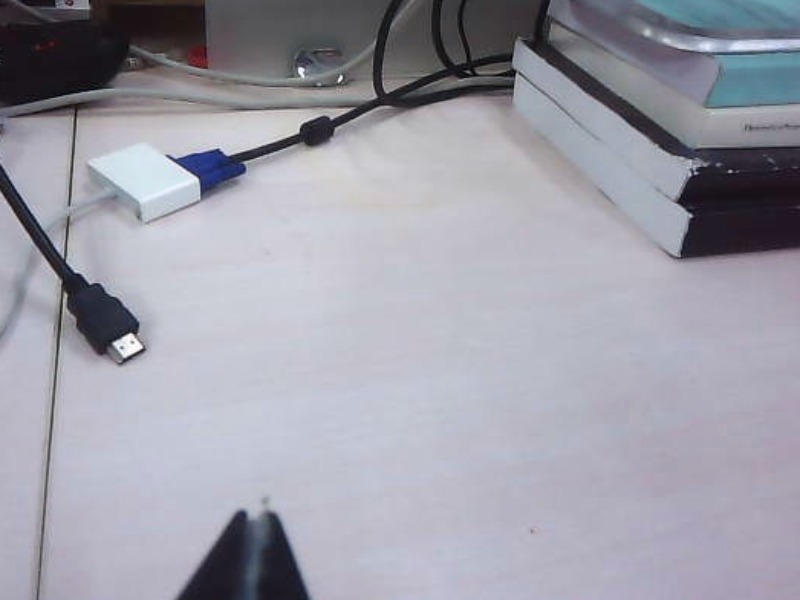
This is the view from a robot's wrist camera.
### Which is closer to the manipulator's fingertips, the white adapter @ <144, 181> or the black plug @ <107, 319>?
black plug

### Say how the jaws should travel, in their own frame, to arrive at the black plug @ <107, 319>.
left: 85 mm / down: 89 mm / forward: 182 mm

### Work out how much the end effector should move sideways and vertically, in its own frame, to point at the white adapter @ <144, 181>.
left: 94 mm / down: 74 mm

